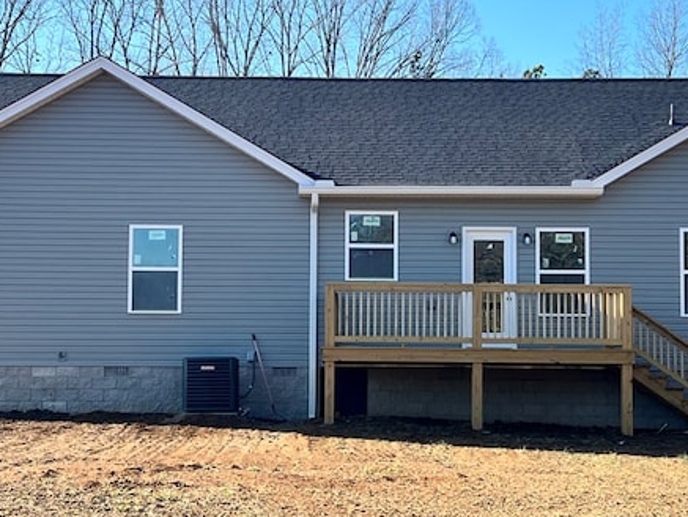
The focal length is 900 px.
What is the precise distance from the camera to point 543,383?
13.3 metres

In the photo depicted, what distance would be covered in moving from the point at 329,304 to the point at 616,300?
12.6 feet

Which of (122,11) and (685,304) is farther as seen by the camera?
(122,11)

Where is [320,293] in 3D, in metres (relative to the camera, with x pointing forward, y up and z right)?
(13.22, -0.52, -0.35)

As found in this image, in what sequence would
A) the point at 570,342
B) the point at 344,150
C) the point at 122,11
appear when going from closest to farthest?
the point at 570,342
the point at 344,150
the point at 122,11

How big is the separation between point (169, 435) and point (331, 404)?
90.6 inches

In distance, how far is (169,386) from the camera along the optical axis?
13.1 meters

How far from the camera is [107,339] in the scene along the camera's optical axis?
13106 mm

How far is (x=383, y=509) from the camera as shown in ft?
22.9

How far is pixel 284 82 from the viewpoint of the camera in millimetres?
16280

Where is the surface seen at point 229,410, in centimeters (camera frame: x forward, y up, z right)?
(1269, -214, -162)

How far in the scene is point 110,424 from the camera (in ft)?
39.8

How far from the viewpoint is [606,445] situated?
447 inches

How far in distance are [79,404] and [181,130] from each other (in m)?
4.26

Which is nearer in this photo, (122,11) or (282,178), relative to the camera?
(282,178)

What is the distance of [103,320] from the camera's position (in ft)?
43.0

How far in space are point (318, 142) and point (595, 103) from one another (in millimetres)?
4978

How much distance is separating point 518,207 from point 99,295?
629cm

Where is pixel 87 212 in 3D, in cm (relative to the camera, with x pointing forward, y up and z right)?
(1322, 68, -376)

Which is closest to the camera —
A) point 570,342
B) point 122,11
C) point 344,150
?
point 570,342

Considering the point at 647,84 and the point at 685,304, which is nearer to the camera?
the point at 685,304

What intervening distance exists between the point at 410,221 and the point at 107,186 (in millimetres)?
4478

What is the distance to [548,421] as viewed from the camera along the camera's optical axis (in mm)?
13331
